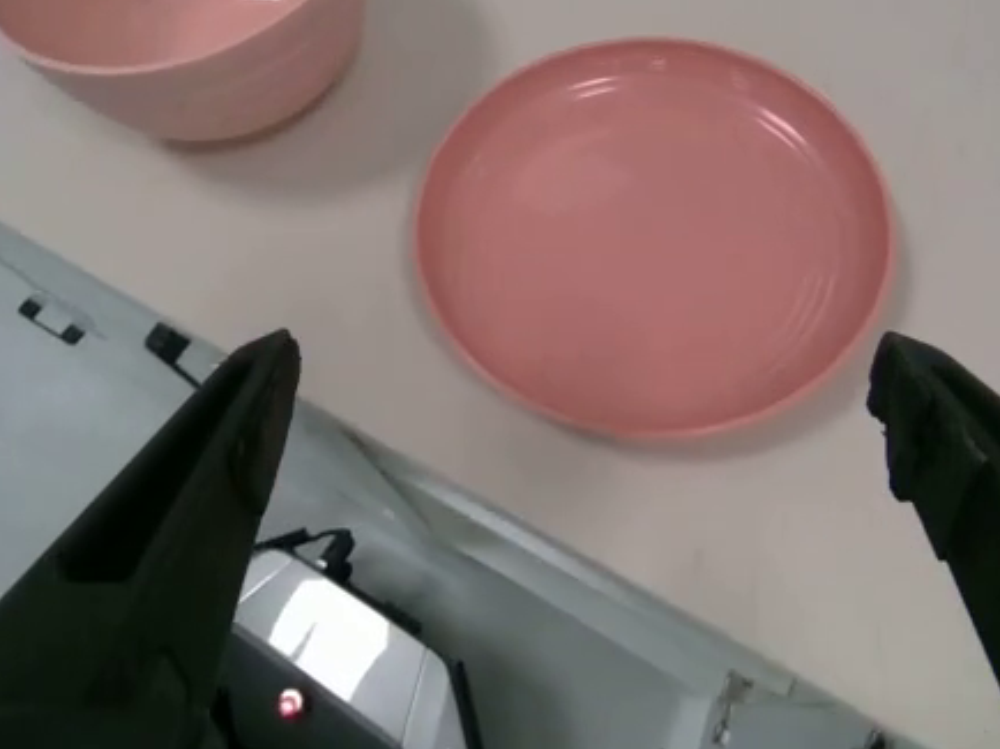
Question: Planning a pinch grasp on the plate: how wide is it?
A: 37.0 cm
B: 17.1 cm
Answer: B: 17.1 cm

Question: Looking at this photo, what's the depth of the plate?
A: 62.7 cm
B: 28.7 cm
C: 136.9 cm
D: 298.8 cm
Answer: B: 28.7 cm

